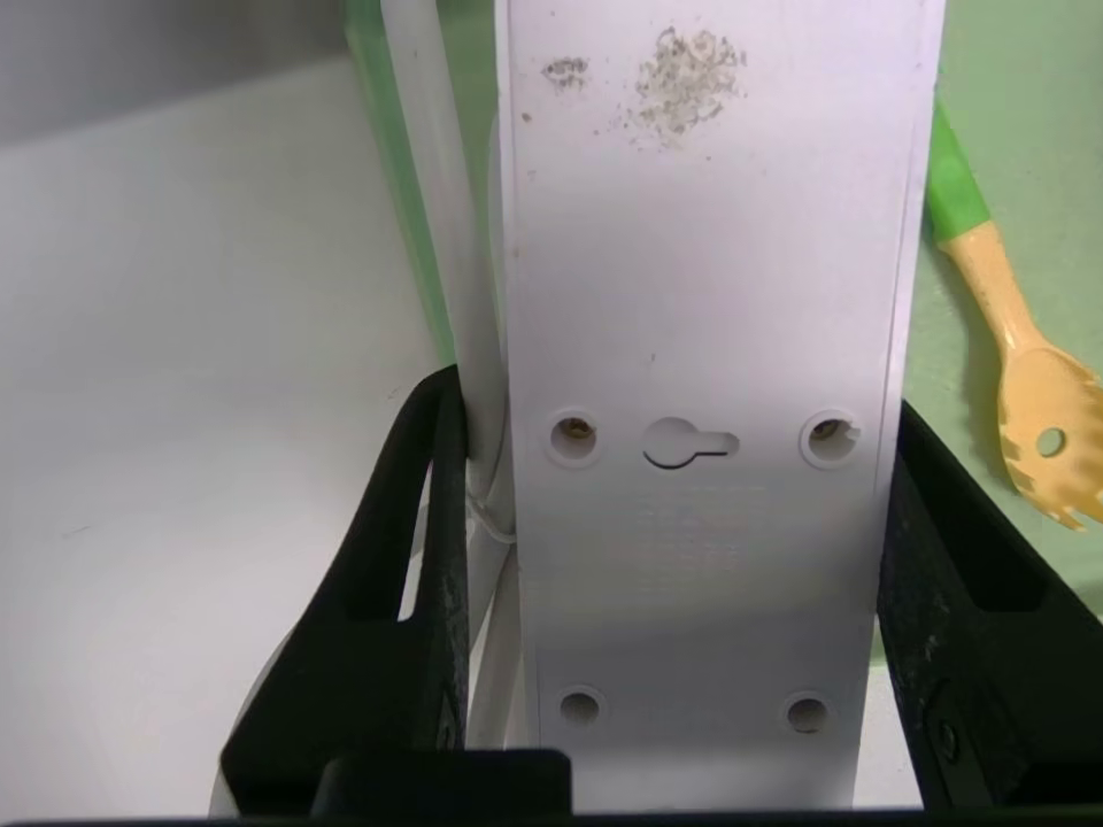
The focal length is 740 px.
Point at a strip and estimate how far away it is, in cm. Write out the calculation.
Location: (699, 287)
Endpoints: (508, 404), (900, 404)
Span in the image = 900 - 508 = 392 px
True span ≈ 5.3 cm
Distance from the camera = focal length · true span / span in the image = 740 · 5.3 / 392 = 10.0 cm
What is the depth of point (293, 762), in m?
0.068
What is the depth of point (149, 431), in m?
0.253
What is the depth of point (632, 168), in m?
0.094
